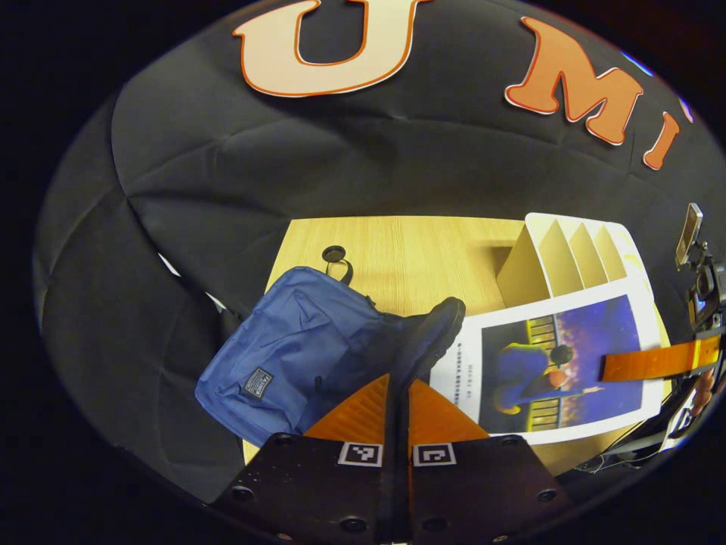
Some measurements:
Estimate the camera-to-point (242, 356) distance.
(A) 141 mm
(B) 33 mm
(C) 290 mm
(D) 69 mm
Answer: C
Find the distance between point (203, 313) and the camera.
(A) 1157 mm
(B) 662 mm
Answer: B
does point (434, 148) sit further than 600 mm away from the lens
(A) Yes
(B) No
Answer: B
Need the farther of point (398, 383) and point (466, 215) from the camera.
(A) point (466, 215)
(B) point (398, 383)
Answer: A
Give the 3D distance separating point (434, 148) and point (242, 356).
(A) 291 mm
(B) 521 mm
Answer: B
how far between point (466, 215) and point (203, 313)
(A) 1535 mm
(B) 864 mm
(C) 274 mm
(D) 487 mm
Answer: B
